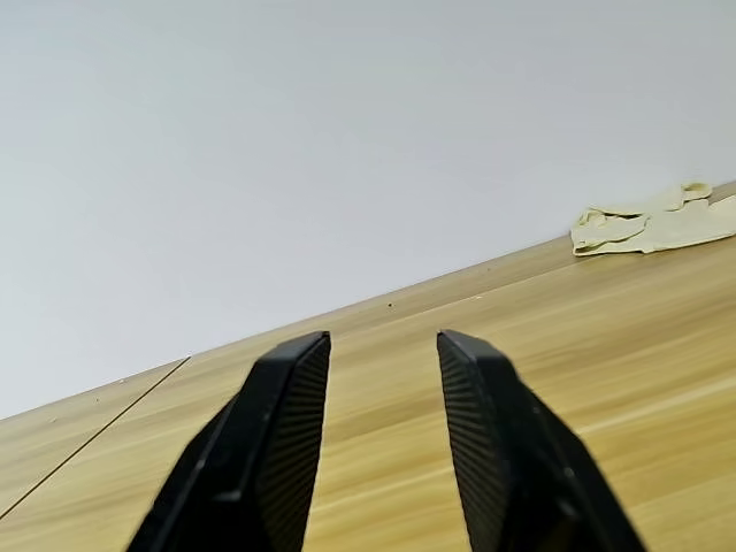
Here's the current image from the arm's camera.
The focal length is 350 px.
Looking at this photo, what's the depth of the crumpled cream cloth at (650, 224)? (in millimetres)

527 mm, roughly.

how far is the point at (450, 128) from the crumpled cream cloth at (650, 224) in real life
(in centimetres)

My estimate is 33.9 cm.

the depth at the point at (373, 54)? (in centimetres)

53.0 cm, roughly.

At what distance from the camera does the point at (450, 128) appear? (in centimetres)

56.5 cm or so.

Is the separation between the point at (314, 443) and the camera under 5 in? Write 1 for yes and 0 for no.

1

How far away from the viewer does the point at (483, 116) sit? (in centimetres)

It's about 56.0 cm away.

